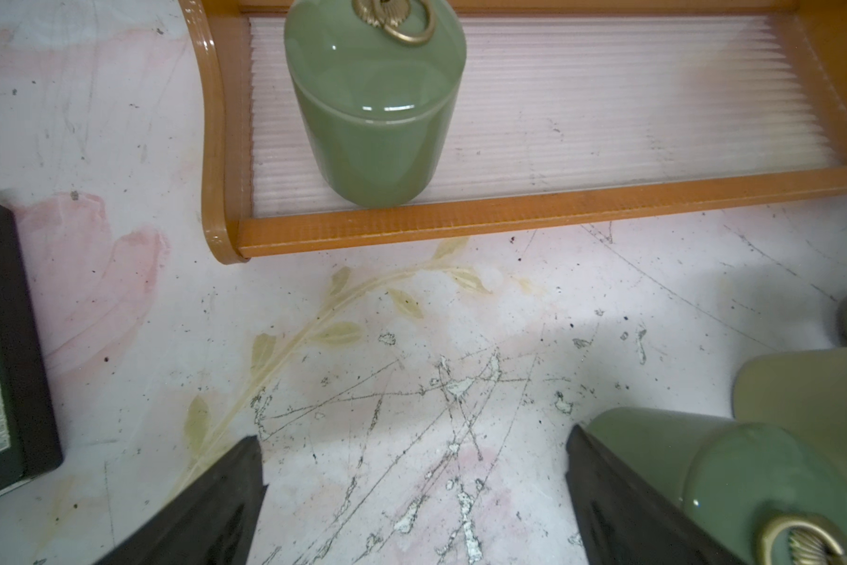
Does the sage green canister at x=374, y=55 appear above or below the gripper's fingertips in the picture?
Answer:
above
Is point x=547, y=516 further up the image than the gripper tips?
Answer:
no
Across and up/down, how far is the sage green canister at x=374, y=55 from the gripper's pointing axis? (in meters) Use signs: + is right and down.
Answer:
-0.016, -0.103
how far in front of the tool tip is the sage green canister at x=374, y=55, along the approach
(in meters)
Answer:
0.075
